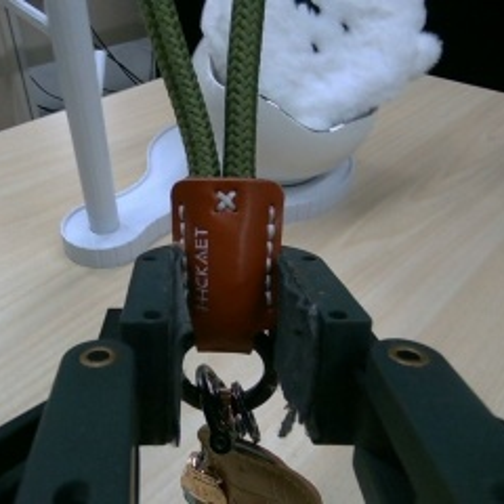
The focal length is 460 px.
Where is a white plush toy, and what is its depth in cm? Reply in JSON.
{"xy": [347, 47], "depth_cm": 29.6}
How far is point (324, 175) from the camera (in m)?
0.347
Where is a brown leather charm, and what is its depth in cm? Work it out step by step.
Location: (227, 208)
Edges: (227, 179), (227, 351)
Apparent size = 351 - 179 = 172 px
Real size: about 3.9 cm
Depth = focal length * real size / apparent size = 460 * 3.9 / 172 = 10.4 cm
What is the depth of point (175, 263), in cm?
9.8
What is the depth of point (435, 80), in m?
0.559
